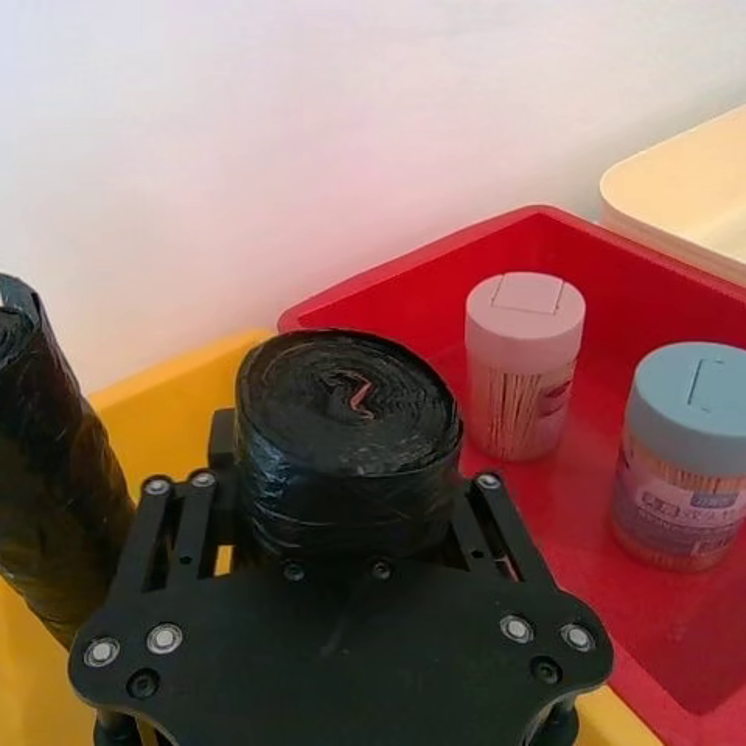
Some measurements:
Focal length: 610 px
The crinkled black roll at (x=350, y=428) has a width of 4.7 cm.
From the look of it, the crinkled black roll at (x=350, y=428) is 12.7 cm from the camera.
